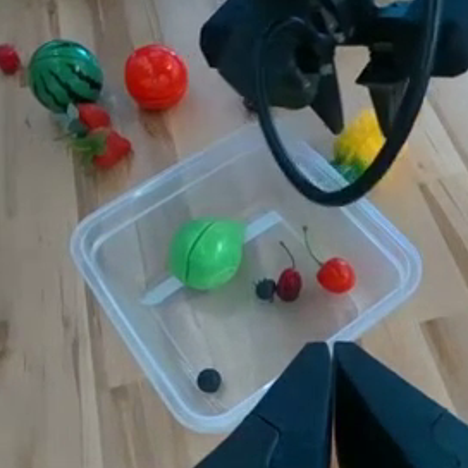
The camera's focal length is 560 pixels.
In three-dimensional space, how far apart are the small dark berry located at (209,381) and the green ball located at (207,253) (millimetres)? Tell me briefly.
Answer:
It's about 84 mm.
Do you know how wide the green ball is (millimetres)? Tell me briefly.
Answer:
Somewhere near 49 mm.
